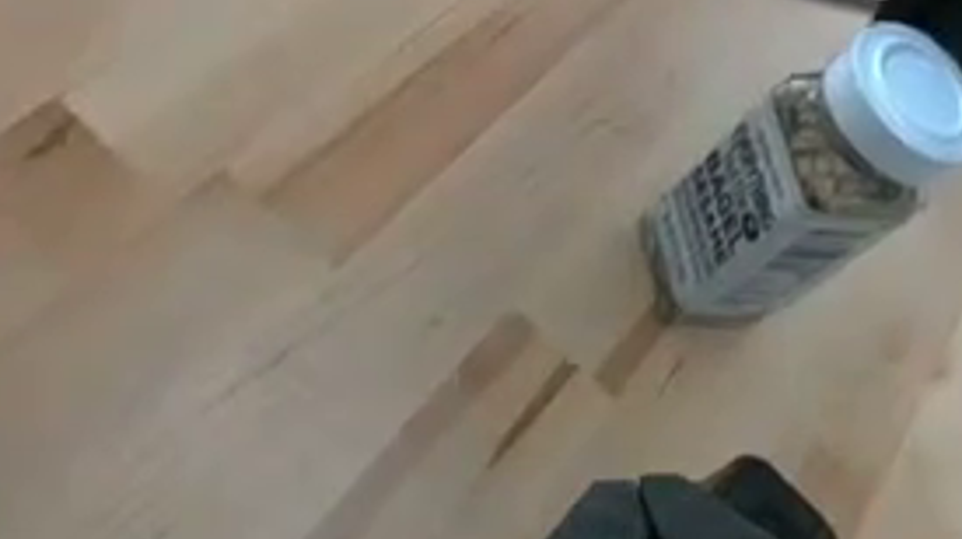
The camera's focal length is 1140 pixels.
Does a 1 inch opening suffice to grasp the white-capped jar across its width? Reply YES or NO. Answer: NO
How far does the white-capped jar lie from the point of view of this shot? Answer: 11.3 inches
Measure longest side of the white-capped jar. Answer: 4.4 inches
